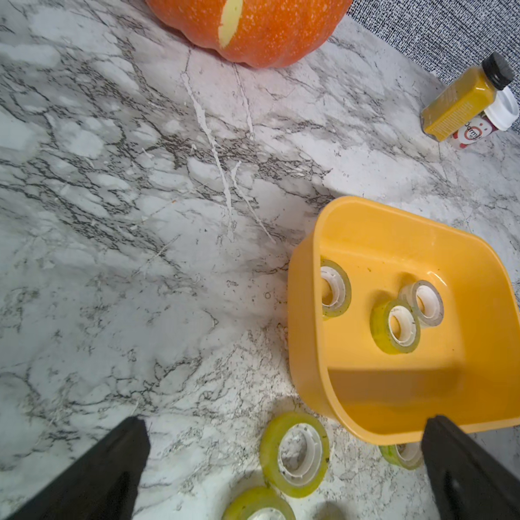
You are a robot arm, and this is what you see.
<question>To grab the pumpkin near (261, 31), do I steer left or right?
A. right
B. left</question>
<answer>B</answer>
<question>Vertically, in the tool's frame, how far is it from the tool tip's line to the pumpkin near (261, 31)?
A. up 0.138 meters
B. down 0.138 meters</question>
<answer>A</answer>
<question>How far in front of the tool tip does the pumpkin near (261, 31) sit along the approach axis, ignoring sideways offset?
A. 0.218 meters
B. 0.420 meters
C. 0.810 meters</question>
<answer>A</answer>
